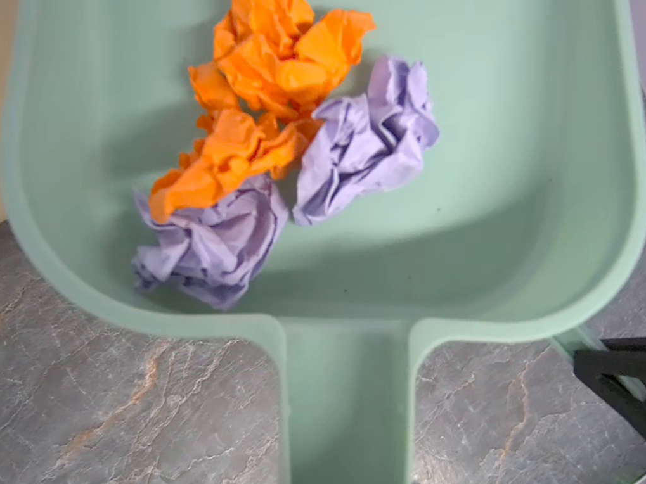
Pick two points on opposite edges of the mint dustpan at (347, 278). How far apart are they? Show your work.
Physical size ≈ 11.9 cm
Opposite edges: (45, 278), (627, 278)
Size in pixels = 627 - 45 = 582 px
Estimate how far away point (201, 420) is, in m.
0.33
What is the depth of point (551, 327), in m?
0.09
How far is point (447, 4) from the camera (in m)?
0.13
